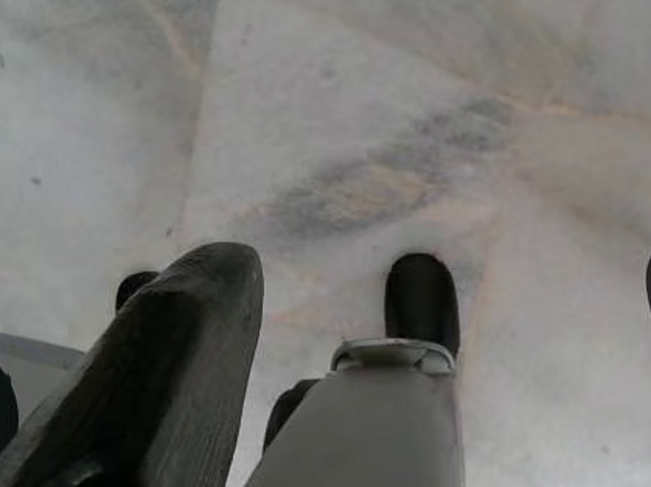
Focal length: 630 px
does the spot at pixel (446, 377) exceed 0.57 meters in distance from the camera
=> nope
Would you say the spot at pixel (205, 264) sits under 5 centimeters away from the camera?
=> nope
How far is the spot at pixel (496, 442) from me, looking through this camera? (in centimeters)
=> 64.4
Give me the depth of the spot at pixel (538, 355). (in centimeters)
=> 63.7
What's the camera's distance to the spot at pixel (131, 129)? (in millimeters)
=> 700
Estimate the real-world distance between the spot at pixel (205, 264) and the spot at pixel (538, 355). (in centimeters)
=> 60.6
